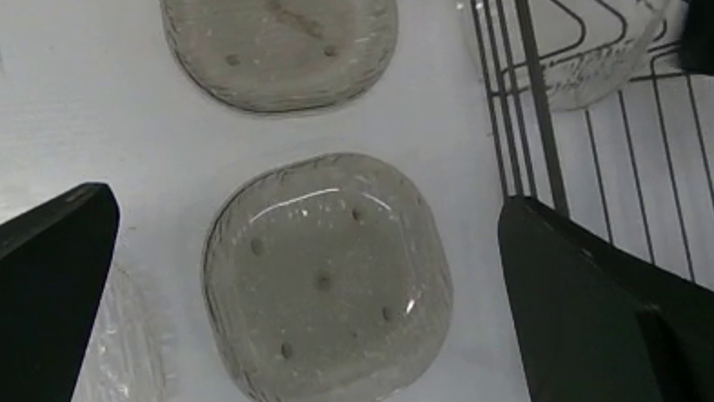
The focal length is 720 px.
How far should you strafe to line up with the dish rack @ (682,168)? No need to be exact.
Right 26 cm
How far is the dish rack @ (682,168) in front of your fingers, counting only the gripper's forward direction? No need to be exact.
22 cm
